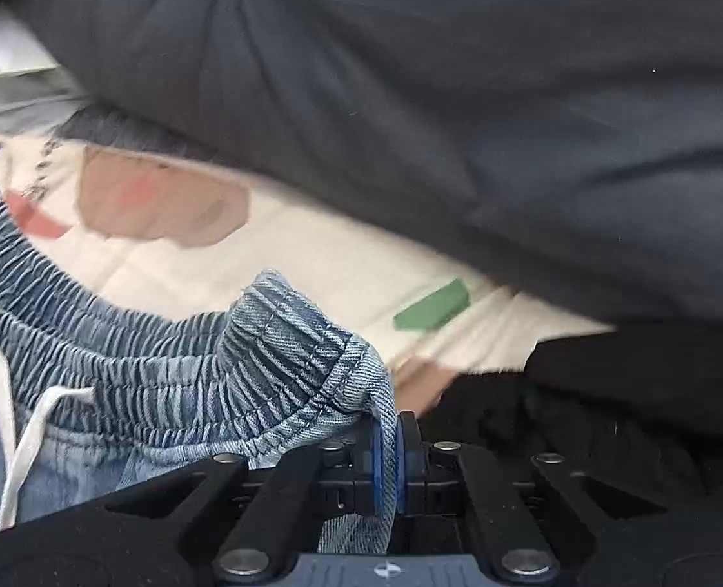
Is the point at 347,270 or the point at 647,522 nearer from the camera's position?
the point at 647,522

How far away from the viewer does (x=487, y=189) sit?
26.7 centimetres

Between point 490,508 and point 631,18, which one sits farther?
point 631,18

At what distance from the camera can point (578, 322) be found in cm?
28.1

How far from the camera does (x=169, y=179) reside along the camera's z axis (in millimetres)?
390

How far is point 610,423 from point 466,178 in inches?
6.39

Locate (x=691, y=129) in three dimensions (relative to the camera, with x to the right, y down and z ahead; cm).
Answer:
(16.1, -8.4, 18.5)

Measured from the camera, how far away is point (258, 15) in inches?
11.31

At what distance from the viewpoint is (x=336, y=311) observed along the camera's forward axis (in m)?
0.32

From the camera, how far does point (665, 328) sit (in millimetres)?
224

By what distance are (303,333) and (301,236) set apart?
0.804 feet

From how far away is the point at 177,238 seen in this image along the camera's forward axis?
1.171 feet

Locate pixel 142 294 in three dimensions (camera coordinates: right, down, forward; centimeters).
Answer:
(-16.3, 0.0, 33.0)

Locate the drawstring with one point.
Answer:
(26,448)

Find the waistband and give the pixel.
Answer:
(136, 361)

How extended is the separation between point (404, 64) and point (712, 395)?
0.830ft

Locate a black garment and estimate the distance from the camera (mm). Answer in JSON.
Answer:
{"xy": [620, 407], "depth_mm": 221}

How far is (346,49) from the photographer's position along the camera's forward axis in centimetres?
27.5

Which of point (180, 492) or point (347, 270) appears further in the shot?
point (347, 270)

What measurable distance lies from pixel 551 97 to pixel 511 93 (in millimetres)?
21
